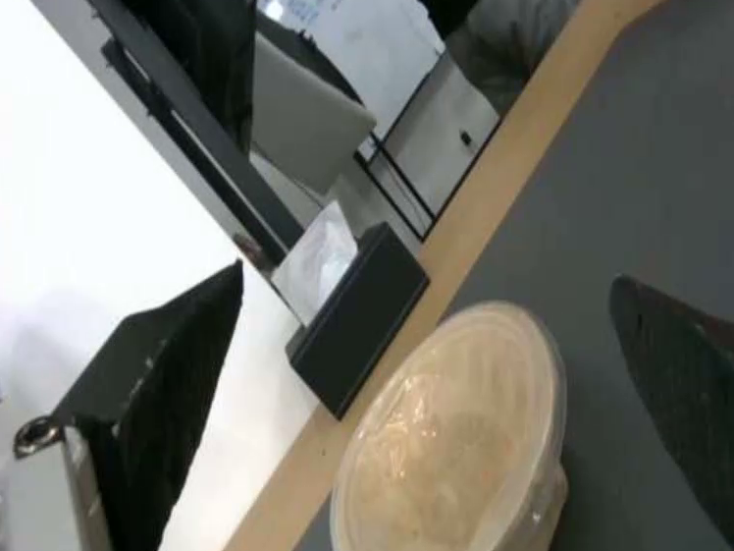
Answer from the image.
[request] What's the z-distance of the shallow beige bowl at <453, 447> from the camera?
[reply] 0.305 m
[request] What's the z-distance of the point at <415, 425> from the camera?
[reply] 0.337 m
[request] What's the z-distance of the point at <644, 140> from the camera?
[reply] 0.403 m
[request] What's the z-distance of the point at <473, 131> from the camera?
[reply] 3.068 m
